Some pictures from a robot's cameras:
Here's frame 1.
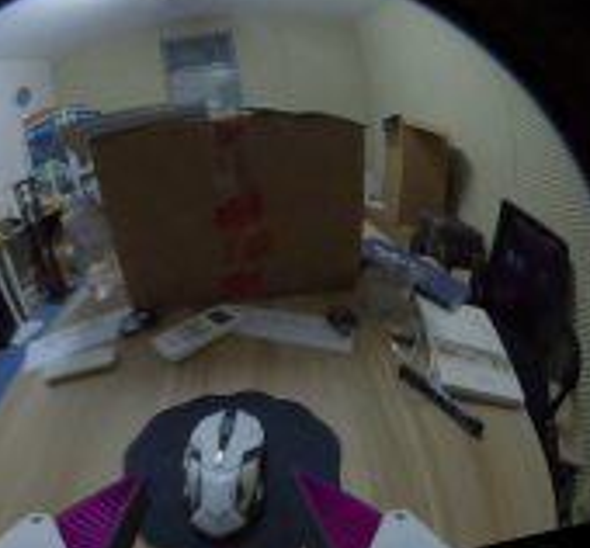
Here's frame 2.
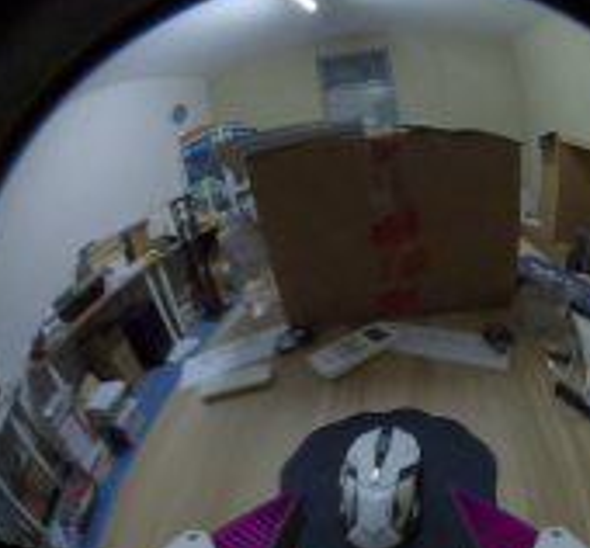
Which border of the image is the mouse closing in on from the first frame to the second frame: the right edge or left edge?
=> right edge
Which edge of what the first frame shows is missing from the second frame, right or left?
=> right
